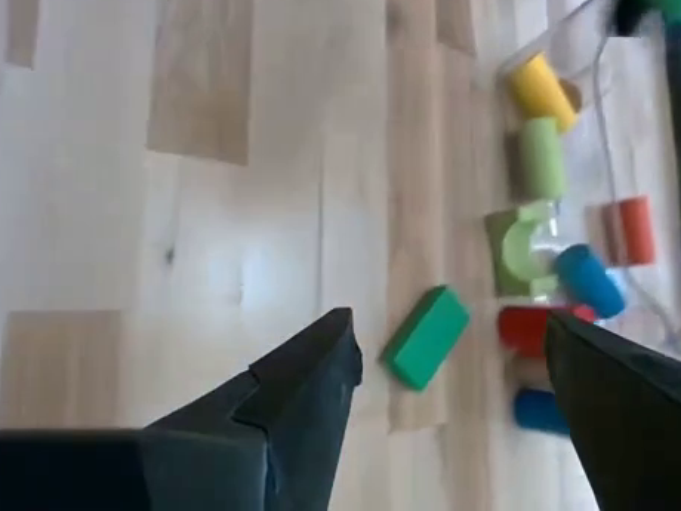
If a printer prints this photo starting from its top edge, which of the green cylinder at (541, 145) or the block at (431, 328) gets printed first? Answer: The green cylinder
From the camera's view, would pushing the green cylinder at (541, 145) on its right side make it slide toward the block at (431, 328)? Answer: Yes
Which edge of the image, left or right, is the green cylinder at (541, 145) closer to than the gripper is? Answer: Right
If the photo is trimmed a little at a time from the bottom, which of the green cylinder at (541, 145) or the block at (431, 328) gets cut off first? Answer: The block
